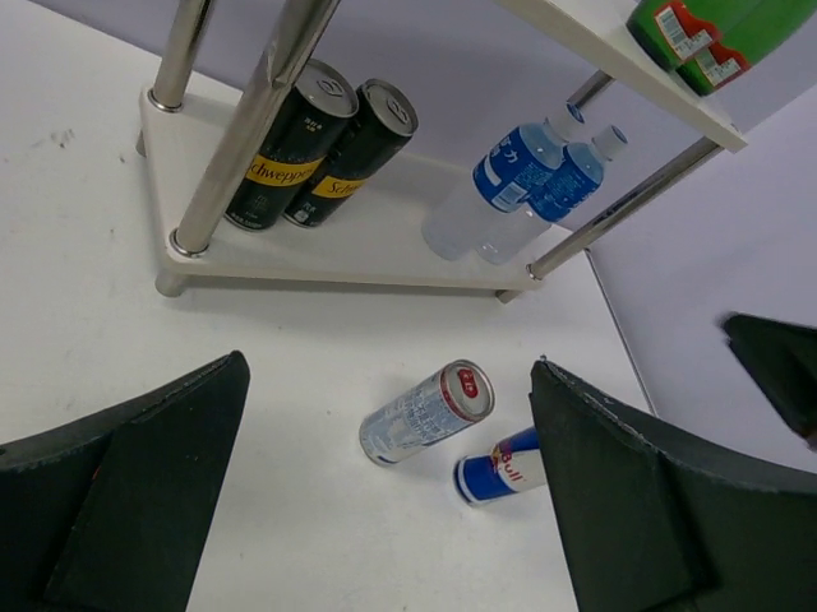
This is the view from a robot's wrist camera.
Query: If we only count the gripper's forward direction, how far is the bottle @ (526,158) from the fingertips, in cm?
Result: 33.8 centimetres
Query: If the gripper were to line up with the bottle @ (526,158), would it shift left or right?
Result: right
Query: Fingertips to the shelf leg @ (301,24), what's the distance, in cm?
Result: 19.9 centimetres
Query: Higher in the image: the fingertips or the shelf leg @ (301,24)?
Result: the shelf leg @ (301,24)
